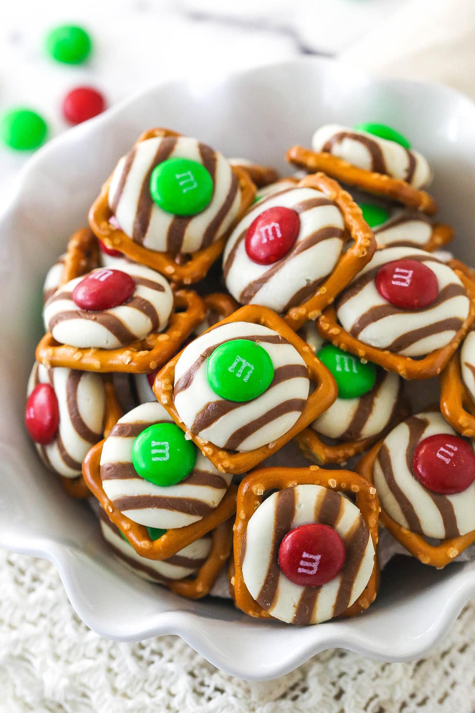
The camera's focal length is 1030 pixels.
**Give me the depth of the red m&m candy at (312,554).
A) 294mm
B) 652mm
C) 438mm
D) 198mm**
D

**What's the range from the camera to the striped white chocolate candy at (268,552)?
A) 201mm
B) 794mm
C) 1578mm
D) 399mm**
A

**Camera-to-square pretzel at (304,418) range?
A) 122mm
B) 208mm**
B

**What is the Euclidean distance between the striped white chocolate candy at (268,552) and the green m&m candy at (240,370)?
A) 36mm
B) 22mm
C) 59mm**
A

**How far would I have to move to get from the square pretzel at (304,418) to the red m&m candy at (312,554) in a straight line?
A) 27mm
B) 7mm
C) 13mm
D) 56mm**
A

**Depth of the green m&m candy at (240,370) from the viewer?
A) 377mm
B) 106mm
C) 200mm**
C

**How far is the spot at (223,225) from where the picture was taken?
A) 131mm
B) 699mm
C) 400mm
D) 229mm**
D

